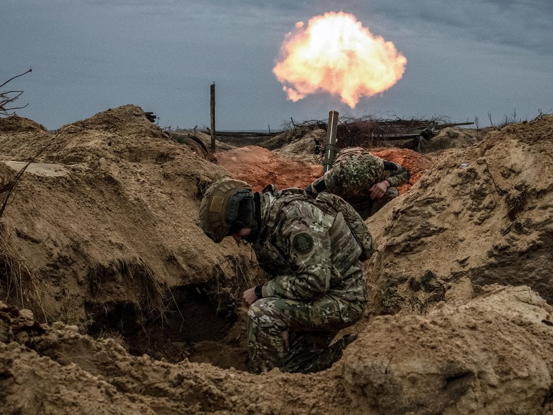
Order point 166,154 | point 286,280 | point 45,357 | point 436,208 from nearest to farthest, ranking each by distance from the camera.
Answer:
point 45,357
point 286,280
point 436,208
point 166,154

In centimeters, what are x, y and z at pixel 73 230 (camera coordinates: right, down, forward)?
(-195, 22, 593)

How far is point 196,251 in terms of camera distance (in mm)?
6872

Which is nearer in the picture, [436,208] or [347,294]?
[347,294]

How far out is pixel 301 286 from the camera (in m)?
4.48

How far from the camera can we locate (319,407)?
3.35 metres

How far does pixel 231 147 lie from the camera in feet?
59.9

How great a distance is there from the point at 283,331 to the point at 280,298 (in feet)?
0.80

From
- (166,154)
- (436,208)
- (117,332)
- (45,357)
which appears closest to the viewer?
(45,357)

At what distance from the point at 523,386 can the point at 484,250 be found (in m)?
2.83

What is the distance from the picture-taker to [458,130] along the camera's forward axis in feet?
64.4

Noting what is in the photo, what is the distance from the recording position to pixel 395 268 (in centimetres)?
660

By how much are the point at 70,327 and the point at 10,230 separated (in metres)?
1.93

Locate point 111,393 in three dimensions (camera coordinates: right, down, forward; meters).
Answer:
(-0.82, 0.92, 3.06)

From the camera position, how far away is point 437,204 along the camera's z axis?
271 inches

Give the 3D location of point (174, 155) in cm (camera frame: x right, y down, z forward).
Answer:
(-135, -69, 825)

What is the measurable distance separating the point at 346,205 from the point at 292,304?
96 centimetres

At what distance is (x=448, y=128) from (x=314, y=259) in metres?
16.3

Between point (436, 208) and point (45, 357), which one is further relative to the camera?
point (436, 208)

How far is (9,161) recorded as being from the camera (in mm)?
7056

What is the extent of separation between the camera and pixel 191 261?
6758mm

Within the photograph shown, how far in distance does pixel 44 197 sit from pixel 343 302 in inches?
126

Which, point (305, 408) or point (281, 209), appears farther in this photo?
point (281, 209)
